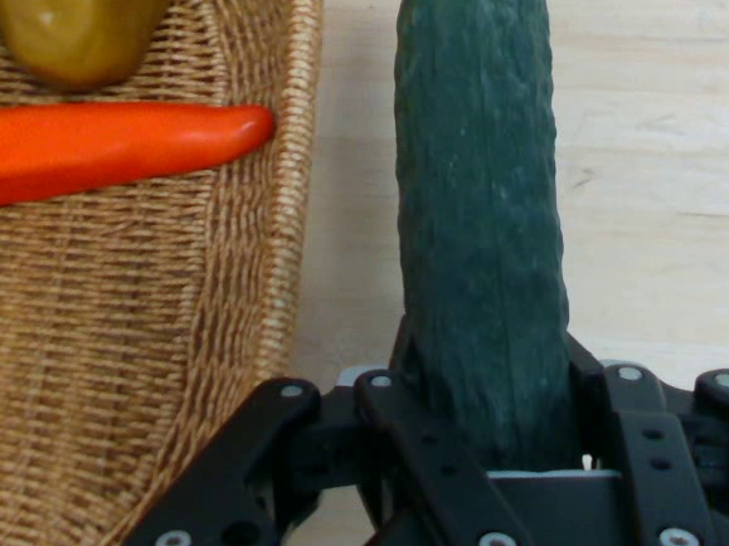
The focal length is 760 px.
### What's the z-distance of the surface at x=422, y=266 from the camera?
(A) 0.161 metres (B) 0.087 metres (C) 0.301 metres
A

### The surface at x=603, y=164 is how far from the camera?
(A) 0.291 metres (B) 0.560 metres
A

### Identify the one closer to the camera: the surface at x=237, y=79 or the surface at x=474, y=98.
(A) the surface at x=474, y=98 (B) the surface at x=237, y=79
A

